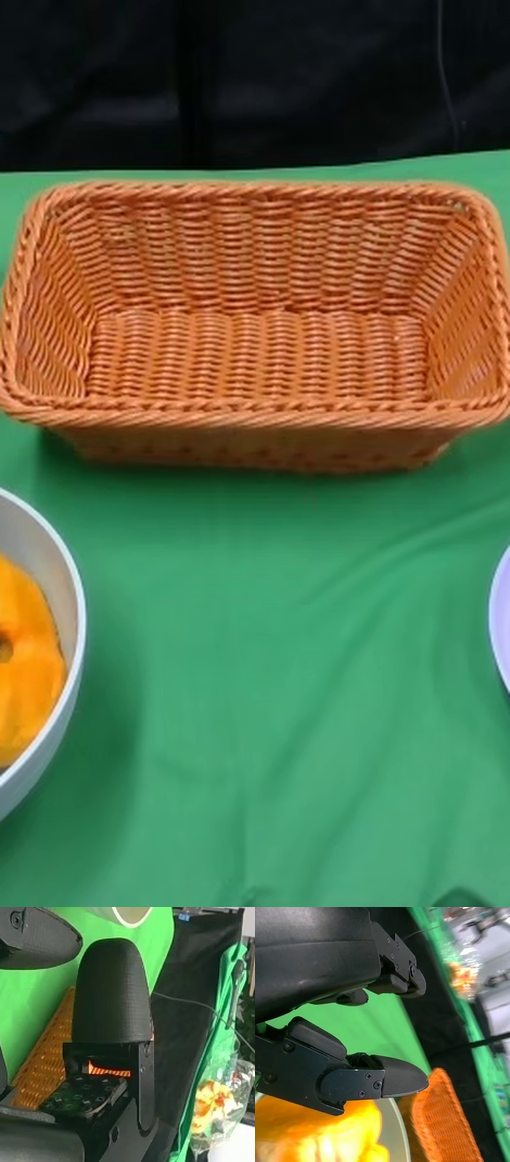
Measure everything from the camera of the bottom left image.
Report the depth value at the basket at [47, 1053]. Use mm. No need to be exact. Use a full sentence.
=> From the viewpoint of this photo, the basket at [47, 1053] is 457 mm away.
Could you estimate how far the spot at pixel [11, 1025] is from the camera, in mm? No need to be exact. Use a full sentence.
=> From where the picture was taken, the spot at pixel [11, 1025] is about 418 mm away.
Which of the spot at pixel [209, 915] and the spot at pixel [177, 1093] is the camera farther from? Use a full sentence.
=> Looking at the spot at pixel [209, 915] and the spot at pixel [177, 1093], the one further back is the spot at pixel [209, 915].
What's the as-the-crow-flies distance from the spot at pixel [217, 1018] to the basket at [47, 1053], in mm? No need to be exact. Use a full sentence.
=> The basket at [47, 1053] lies at a distance from the spot at pixel [217, 1018] of about 798 mm.
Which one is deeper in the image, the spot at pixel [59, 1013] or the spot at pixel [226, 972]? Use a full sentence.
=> In this photo, of the spot at pixel [226, 972] and the spot at pixel [59, 1013], the more distant one is the spot at pixel [226, 972].
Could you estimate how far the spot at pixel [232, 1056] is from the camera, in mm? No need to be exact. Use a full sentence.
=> The spot at pixel [232, 1056] has a depth from the camera of 1182 mm.
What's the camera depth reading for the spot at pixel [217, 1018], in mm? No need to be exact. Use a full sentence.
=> The distance between the lens and the spot at pixel [217, 1018] is 1179 mm.
